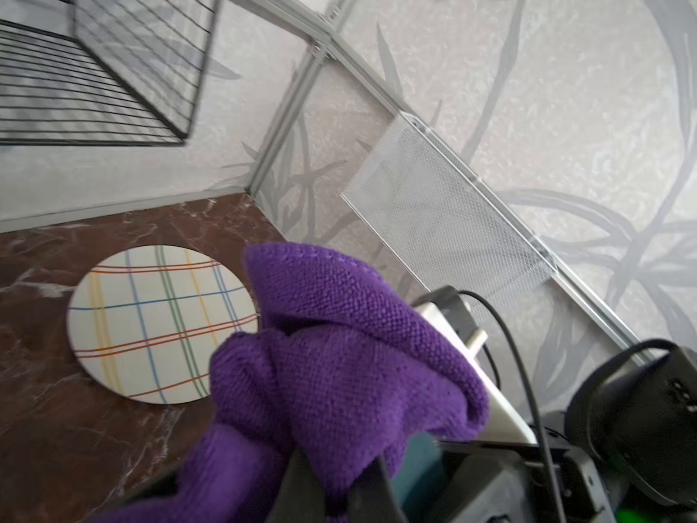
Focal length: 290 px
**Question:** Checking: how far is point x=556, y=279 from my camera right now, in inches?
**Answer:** Close to 21.2 in.

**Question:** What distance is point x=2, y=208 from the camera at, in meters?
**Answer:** I'd estimate 0.381 m.

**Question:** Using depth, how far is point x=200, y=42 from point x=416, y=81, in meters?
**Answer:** I'd say 0.383 m.

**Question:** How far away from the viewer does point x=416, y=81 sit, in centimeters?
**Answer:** Point x=416, y=81 sits about 57.3 cm away.

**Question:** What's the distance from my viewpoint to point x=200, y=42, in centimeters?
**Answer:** Point x=200, y=42 sits about 43.5 cm away.

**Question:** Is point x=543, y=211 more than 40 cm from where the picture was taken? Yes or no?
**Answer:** yes

